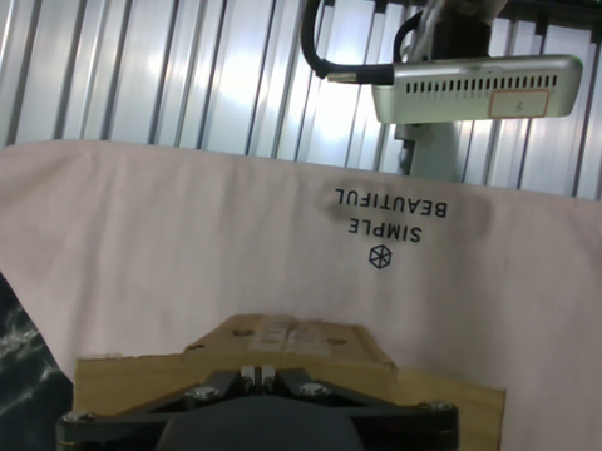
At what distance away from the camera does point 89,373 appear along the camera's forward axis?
262 millimetres

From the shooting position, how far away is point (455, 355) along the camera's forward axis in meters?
0.42

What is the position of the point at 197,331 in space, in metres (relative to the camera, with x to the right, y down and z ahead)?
(-0.080, 0.082, 0.436)

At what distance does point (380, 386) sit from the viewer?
0.28 m

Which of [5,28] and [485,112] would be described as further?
[5,28]

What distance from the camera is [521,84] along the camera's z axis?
244mm

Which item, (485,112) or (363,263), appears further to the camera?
(363,263)

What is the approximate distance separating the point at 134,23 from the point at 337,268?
0.844 feet

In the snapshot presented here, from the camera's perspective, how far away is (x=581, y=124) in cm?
42.8

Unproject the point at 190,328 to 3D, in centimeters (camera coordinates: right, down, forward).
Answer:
(-8.6, 8.0, 43.7)

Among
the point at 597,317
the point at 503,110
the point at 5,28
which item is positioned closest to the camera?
the point at 503,110

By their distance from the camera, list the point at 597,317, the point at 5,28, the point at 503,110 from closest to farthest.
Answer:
1. the point at 503,110
2. the point at 597,317
3. the point at 5,28

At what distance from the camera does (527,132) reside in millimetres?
431

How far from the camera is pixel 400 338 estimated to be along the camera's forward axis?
426 mm

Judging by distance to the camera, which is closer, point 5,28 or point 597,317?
point 597,317

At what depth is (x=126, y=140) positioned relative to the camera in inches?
17.71

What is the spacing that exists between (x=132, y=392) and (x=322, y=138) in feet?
0.80

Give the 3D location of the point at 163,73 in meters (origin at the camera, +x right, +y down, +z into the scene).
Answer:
(-0.111, -0.123, 0.451)

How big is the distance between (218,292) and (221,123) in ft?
0.44

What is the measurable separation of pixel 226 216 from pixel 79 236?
0.392ft

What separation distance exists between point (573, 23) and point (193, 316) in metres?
0.36

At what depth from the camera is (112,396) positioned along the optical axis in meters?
0.27

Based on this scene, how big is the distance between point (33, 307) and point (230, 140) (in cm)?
20.6
